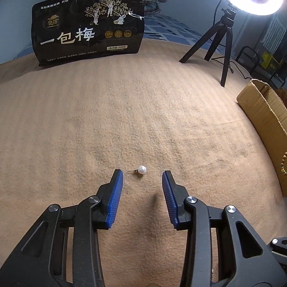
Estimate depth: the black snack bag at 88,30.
179 mm

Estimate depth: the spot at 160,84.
214 mm

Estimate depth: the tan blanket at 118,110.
172 mm

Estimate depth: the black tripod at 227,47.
211 mm

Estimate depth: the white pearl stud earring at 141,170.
135 mm

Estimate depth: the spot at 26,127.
134 mm

